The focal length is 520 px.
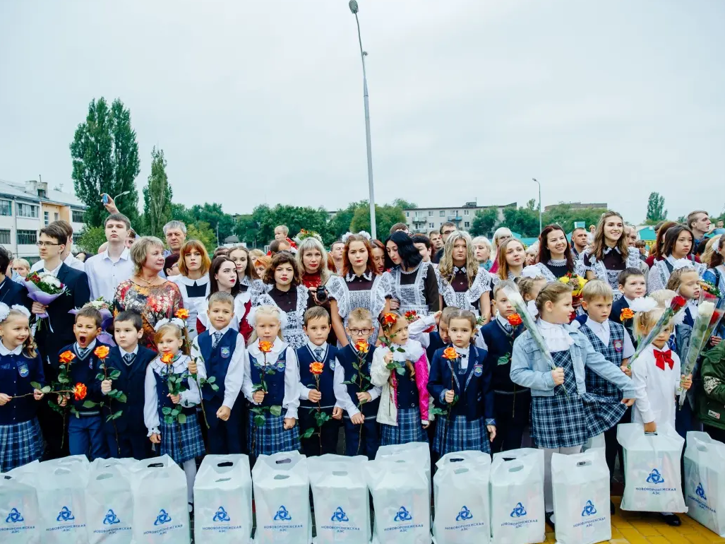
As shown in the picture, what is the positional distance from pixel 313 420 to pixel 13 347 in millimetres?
2374

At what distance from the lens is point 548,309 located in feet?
12.4

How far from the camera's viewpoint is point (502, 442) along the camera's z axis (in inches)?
166

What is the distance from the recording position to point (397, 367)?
3733 millimetres

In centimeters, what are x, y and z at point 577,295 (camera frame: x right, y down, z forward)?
(172, 19, 416)

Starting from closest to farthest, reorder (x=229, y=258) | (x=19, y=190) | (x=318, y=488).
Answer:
1. (x=318, y=488)
2. (x=229, y=258)
3. (x=19, y=190)

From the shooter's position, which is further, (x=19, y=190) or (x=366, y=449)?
(x=19, y=190)

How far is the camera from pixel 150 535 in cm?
332

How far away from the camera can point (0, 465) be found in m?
3.82

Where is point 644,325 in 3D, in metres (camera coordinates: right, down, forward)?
(2.18, 0.41, 4.04)

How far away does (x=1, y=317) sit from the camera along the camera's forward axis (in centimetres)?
391

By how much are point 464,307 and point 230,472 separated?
2697 millimetres

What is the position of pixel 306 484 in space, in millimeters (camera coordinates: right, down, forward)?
(-367, 1380, 3358)

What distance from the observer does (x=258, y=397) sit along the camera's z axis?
12.3 feet

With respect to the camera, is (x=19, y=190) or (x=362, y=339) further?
(x=19, y=190)

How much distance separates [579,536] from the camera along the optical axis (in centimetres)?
334

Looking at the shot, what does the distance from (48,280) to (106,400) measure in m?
1.24

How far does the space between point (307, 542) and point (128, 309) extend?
223 centimetres

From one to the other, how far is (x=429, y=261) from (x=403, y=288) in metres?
0.72

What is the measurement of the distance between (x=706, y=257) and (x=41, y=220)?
191 feet

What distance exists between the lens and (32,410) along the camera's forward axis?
3.97m

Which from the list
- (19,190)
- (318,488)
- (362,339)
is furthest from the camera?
(19,190)
